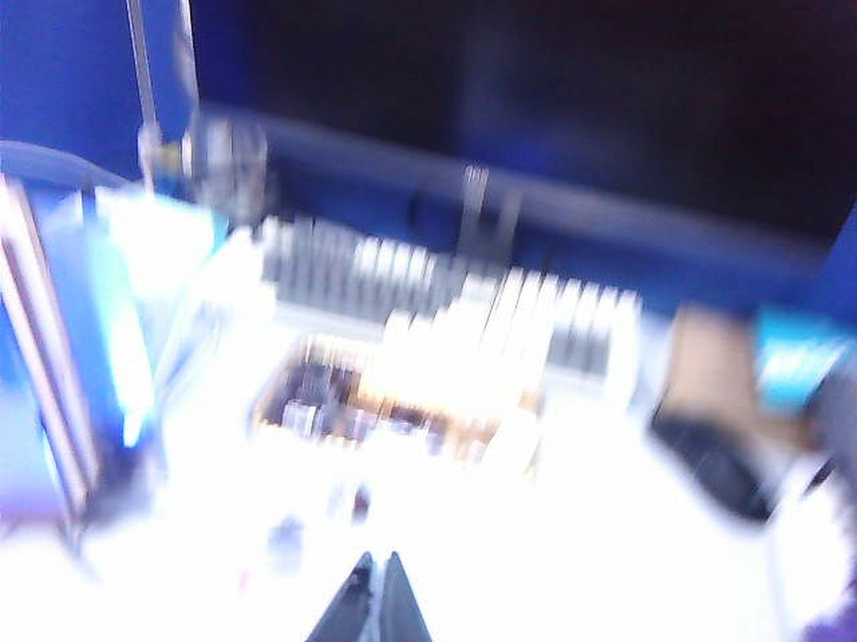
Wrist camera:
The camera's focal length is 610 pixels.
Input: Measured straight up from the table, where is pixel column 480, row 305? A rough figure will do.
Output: About 4 cm
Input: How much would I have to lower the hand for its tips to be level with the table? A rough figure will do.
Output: About 29 cm
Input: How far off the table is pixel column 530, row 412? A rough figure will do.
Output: About 2 cm
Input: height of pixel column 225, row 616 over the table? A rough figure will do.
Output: About 0 cm
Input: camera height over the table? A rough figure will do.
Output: About 37 cm
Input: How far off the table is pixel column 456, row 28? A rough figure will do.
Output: About 30 cm
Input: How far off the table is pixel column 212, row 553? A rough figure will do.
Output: About 0 cm
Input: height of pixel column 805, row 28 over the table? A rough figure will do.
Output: About 34 cm
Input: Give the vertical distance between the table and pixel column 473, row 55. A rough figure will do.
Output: About 28 cm
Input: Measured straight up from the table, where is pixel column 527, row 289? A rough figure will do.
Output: About 5 cm
